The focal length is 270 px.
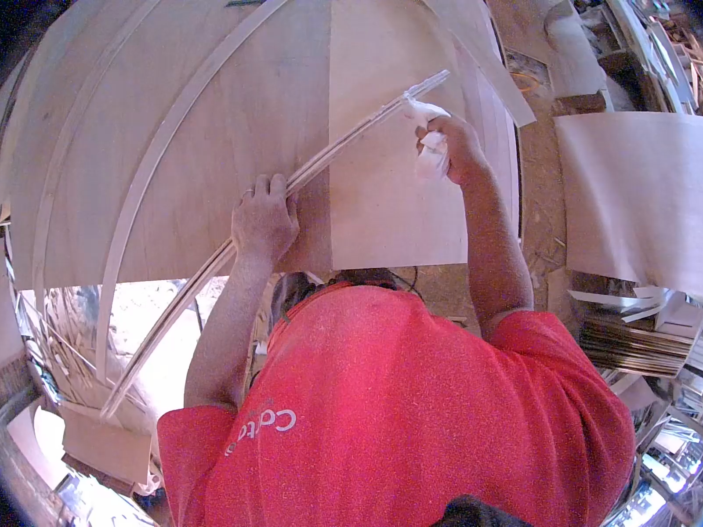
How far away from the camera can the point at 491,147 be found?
473 mm

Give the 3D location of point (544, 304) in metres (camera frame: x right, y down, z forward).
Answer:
(1.360, 0.280, 1.538)

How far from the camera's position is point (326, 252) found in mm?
476

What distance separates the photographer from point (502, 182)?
49.2cm

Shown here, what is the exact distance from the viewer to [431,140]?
14.10 inches

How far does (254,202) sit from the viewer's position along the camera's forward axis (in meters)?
0.38

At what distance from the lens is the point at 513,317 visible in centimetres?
31.7

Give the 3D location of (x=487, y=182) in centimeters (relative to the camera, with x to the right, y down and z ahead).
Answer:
(19.5, -11.9, 34.3)

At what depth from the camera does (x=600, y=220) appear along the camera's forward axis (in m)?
1.20

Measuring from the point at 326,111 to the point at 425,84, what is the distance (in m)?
0.18

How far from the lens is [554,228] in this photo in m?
1.38

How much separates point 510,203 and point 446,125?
280 millimetres

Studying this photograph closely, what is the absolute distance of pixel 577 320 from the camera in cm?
157.4

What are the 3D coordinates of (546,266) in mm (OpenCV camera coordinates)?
(1318, 7, 1489)
